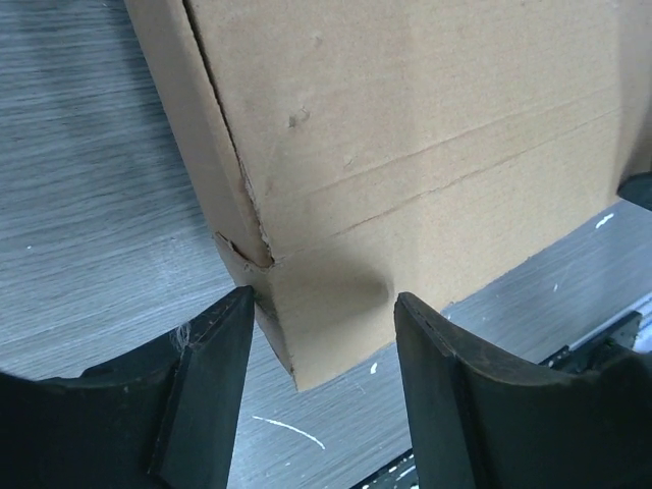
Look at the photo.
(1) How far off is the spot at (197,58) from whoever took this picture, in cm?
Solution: Around 10.5 cm.
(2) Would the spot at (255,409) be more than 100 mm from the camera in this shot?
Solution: Yes.
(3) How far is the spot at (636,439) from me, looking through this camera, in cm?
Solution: Around 3.7 cm.
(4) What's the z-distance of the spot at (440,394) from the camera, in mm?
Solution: Around 88 mm.
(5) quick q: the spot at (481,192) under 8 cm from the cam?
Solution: No.
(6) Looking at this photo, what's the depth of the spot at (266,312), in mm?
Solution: Around 144 mm.
